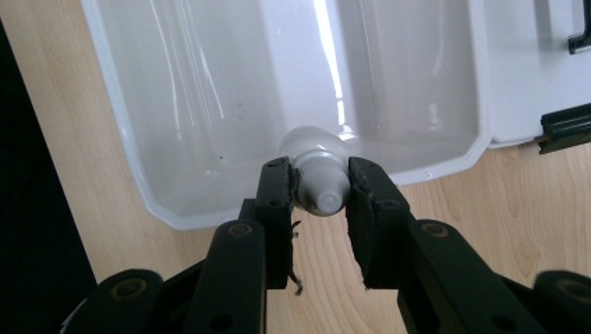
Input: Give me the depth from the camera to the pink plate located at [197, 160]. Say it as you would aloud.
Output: Not in the image.
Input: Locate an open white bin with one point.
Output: [279, 77]
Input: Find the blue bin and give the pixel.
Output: Not visible.
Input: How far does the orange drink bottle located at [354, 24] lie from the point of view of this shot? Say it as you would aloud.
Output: Not visible.
